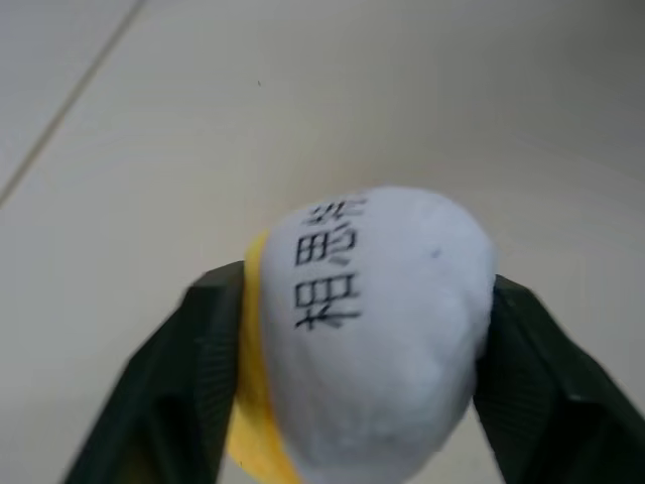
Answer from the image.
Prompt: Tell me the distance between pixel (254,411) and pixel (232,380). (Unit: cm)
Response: Looks like 1.0 centimeters.

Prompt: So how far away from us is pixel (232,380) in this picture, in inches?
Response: Its depth is about 3.1 inches.

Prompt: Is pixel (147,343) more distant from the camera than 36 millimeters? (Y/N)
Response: Y.

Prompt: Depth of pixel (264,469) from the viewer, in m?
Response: The depth is 0.087 meters.

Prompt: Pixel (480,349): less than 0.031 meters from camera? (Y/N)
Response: N.

